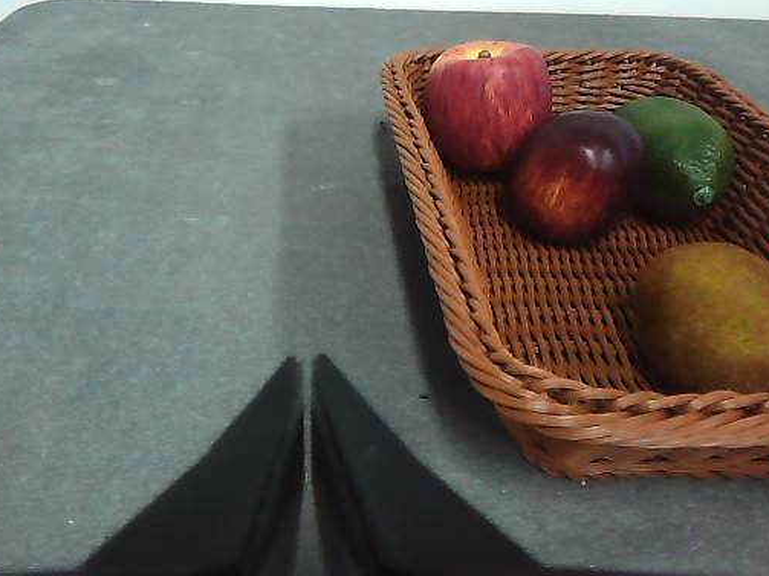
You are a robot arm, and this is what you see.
The dark red fruit at pixel 575,173 should sit in the middle of the final image. Adding canvas is not allowed, only trimming: which side, left or right?

Left.

If the golden fruit at pixel 713,318 should be pushed away from the red apple at pixel 488,103, do the fingers go on its right or left side in the camera image?

Left.

Is the horizontal gap from the golden fruit at pixel 713,318 to the right edge bigger than half the image width?

No.

If you nudge a selection box from the red apple at pixel 488,103 to the green fruit at pixel 678,156 on this image using arrow keys, do you press left or right?

Right.

Scanning the photo from its right edge to its left, does the centre come after or before the green fruit at pixel 678,156?

After.

